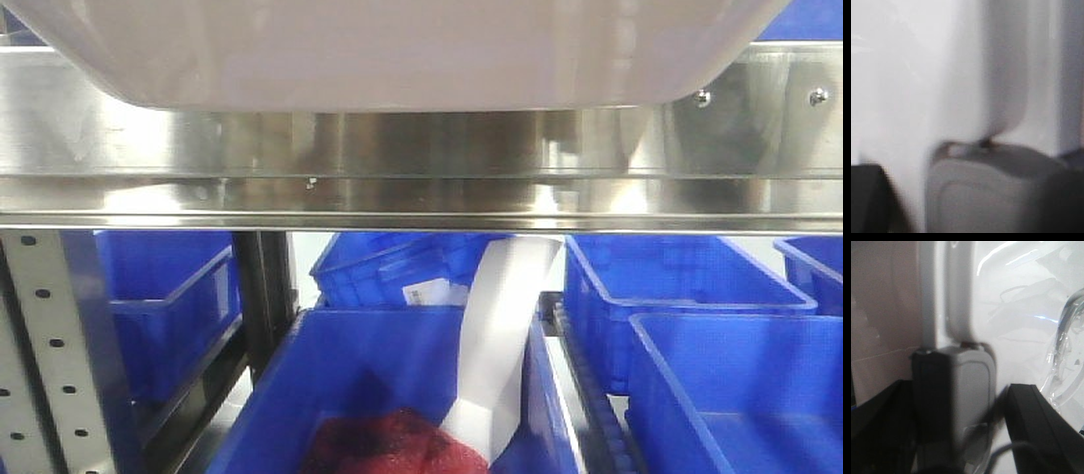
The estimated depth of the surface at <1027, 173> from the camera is 79 mm.
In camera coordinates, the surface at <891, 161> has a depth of 109 mm.
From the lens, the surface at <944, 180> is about 90 mm away.
